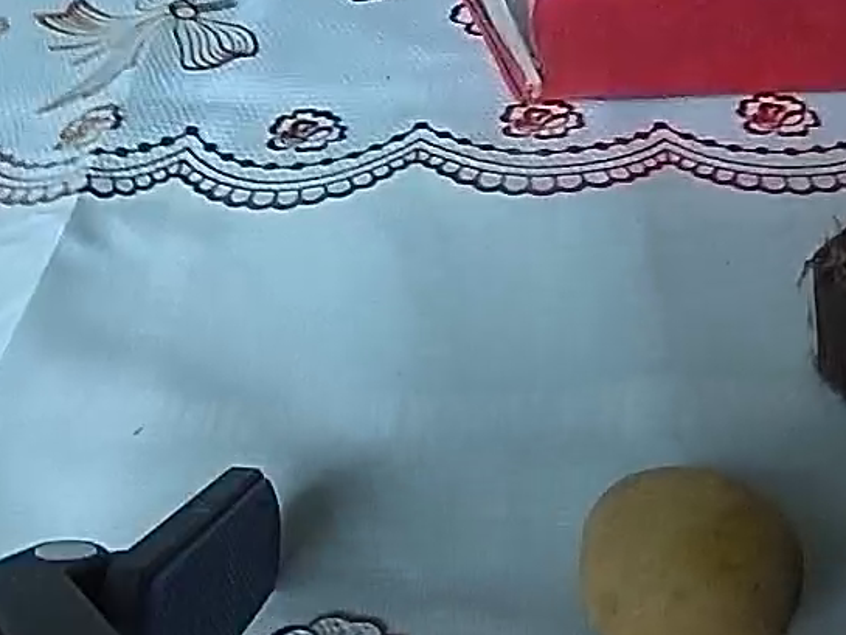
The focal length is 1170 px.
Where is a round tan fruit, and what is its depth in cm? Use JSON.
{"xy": [691, 569], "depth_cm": 14.0}
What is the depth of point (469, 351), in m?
0.197
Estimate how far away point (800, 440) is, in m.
0.180
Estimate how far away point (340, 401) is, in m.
0.187
